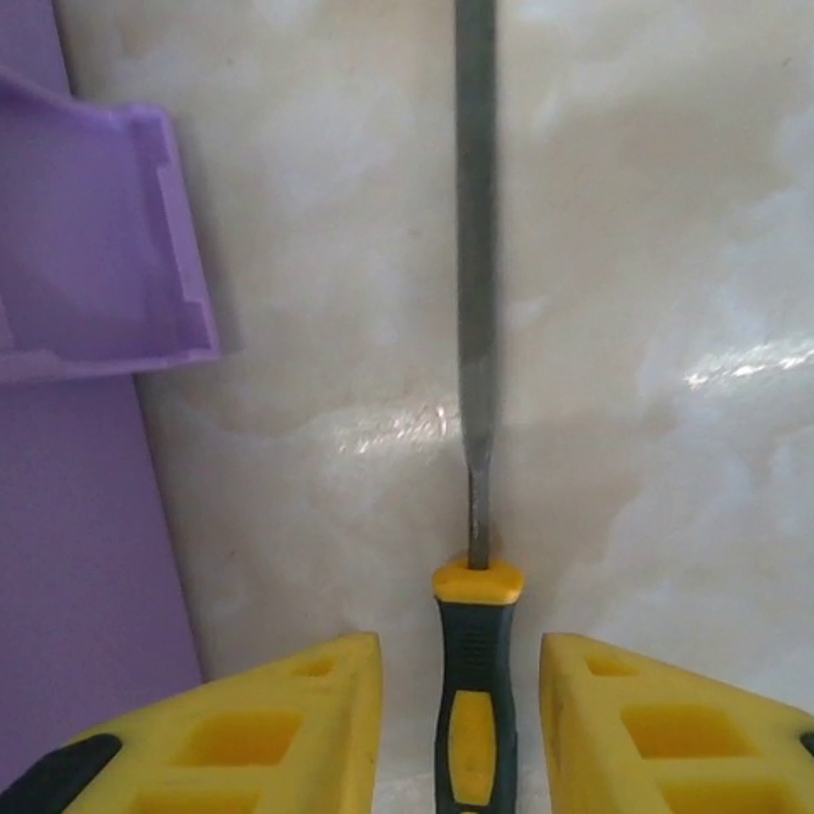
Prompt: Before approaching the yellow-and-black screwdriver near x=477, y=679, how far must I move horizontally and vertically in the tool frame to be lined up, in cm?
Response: Move the gripper 0.3 centimeters right and 2.6 centimeters down.

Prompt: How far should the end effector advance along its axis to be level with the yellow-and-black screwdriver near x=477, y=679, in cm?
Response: The yellow-and-black screwdriver near x=477, y=679 is 2.1 centimeters ahead.

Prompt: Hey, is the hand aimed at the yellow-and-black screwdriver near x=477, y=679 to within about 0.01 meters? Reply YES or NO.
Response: NO

